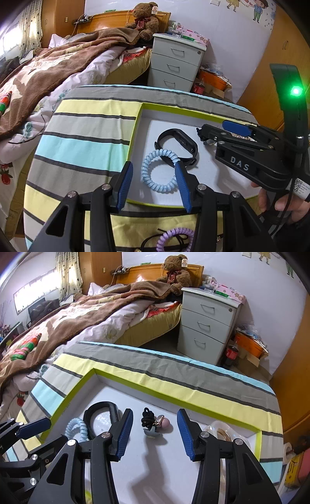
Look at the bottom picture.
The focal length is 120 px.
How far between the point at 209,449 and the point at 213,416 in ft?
0.269

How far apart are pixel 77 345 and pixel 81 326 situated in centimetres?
29.5

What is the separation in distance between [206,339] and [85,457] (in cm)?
92.8

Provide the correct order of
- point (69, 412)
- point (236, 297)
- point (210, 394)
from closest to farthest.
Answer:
point (69, 412), point (210, 394), point (236, 297)

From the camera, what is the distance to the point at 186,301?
683mm

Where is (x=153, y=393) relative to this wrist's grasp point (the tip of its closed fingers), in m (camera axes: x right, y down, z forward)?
(-0.001, -0.022, 0.024)

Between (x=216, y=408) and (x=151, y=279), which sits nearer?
(x=216, y=408)

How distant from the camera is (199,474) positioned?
48mm

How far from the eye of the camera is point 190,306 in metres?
0.693

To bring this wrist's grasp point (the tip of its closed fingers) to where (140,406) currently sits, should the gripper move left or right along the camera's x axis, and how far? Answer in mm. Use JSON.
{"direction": "left", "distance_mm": 21}

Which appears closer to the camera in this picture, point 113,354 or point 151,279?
point 113,354

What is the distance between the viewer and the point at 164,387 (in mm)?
193

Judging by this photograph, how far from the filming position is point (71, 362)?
0.237 metres

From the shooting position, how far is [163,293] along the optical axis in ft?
2.478

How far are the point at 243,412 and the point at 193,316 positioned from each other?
2.595ft

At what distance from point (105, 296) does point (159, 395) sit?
3.975 ft

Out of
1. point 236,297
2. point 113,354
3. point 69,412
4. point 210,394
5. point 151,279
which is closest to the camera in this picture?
point 69,412

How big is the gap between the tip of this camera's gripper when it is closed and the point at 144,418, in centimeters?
2.2

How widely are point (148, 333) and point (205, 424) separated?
690mm

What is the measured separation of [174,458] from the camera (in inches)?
4.89

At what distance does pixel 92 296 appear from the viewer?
0.961 m

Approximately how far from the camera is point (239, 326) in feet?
2.698

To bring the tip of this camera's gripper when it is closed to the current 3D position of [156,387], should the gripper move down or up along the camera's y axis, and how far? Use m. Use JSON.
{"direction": "up", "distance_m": 0.028}

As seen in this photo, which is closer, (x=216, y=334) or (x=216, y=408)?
(x=216, y=408)

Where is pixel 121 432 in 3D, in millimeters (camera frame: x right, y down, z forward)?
(-24, 38, 81)

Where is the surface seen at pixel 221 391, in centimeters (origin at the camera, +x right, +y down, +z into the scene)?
(11.9, 1.6, 18.8)

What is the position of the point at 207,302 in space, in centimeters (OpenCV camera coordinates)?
(34.8, -51.6, 59.3)
